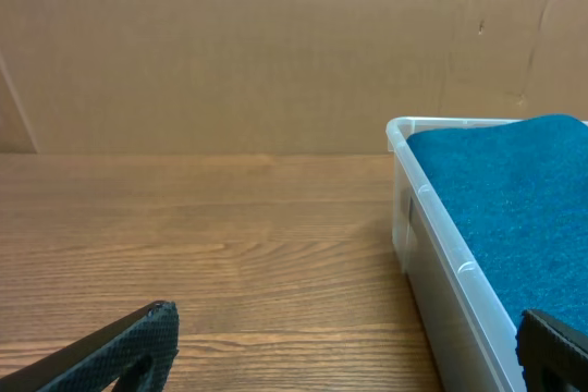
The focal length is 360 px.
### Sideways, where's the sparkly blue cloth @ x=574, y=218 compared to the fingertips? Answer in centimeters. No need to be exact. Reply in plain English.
Should be 15 centimetres to the right.

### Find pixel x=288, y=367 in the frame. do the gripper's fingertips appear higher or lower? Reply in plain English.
In the frame, the gripper's fingertips appear higher than pixel x=288, y=367.

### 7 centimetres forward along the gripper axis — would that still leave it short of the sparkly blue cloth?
yes

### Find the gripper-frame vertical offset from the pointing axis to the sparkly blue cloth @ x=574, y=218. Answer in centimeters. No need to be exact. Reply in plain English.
Move 4 centimetres down.

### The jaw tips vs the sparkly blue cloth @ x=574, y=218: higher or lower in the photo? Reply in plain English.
In the photo, the jaw tips appear lower than the sparkly blue cloth @ x=574, y=218.

